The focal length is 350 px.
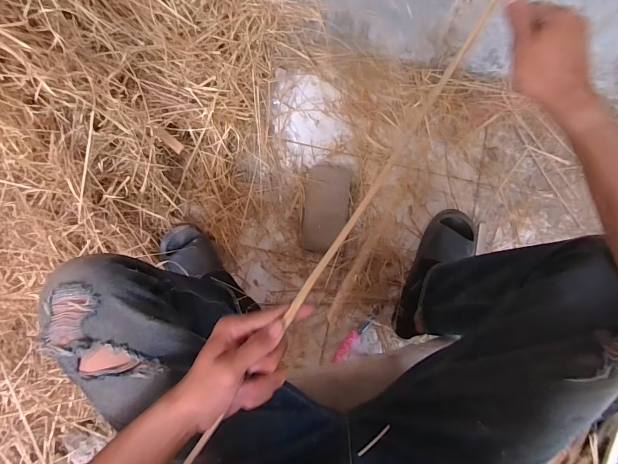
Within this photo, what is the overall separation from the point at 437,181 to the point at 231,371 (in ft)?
2.423

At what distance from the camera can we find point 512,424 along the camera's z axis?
0.413 meters

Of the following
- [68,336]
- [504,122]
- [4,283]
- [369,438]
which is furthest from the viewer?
[504,122]

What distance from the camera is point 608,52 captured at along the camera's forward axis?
78.1cm

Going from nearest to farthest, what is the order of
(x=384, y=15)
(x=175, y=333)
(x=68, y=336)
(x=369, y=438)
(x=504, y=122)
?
(x=68, y=336)
(x=175, y=333)
(x=369, y=438)
(x=384, y=15)
(x=504, y=122)

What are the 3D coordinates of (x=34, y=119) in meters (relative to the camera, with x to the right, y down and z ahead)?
(-0.475, -0.196, 0.600)

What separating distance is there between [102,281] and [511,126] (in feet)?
3.194

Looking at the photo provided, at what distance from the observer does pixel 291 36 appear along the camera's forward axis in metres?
0.924

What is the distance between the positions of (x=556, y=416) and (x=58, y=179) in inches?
32.29

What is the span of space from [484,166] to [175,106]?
77.6cm

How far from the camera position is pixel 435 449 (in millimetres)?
458

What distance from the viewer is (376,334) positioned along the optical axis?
0.862 m

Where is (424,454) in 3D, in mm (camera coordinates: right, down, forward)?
(145, 279, 460)

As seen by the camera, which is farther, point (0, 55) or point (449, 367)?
point (0, 55)

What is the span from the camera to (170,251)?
83.5 centimetres

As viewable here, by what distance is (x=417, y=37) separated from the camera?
2.826 ft

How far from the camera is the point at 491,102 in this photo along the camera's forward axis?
90.5 centimetres

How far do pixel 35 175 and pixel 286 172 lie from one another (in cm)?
52.8

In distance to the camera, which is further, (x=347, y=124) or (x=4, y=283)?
(x=347, y=124)

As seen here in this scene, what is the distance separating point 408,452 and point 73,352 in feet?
1.363

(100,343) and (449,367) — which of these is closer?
(100,343)

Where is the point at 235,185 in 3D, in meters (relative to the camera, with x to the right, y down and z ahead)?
(-0.188, -0.119, 0.894)

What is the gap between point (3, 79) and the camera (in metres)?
0.550
